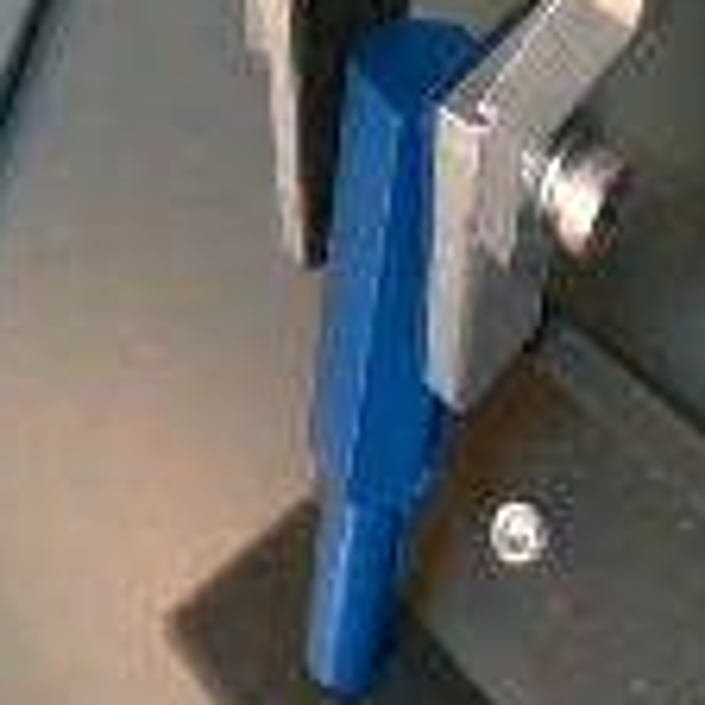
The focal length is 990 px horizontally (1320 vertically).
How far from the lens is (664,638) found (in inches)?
7.06

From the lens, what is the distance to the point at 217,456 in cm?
24.8

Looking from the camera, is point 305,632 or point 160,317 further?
point 160,317

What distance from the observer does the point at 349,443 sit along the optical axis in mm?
161

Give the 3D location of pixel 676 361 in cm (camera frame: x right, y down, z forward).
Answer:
(6.3, 0.2, 19.1)

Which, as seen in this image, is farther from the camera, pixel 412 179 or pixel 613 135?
pixel 613 135

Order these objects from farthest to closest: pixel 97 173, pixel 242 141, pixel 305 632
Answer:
1. pixel 97 173
2. pixel 242 141
3. pixel 305 632

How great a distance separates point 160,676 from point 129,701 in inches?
0.48

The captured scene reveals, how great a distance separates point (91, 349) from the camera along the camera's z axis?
27.6cm

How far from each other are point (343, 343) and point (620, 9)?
6.5 centimetres

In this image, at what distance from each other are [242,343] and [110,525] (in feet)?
0.184

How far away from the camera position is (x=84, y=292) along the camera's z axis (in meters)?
0.280

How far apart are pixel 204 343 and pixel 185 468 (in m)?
0.025

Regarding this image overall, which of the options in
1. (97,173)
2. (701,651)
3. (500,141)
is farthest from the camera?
(97,173)

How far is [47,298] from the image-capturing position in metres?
0.288

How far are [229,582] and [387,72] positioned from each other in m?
0.102

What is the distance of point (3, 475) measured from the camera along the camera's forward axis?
0.953 ft

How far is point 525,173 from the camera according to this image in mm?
112

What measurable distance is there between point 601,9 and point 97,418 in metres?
0.196

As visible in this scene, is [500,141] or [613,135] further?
[613,135]

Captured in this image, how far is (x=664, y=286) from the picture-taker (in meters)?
0.194

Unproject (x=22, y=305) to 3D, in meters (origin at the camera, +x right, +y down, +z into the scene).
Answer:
(-0.098, -0.010, 0.294)

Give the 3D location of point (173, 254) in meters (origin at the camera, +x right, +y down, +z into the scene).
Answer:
(-0.047, -0.019, 0.263)
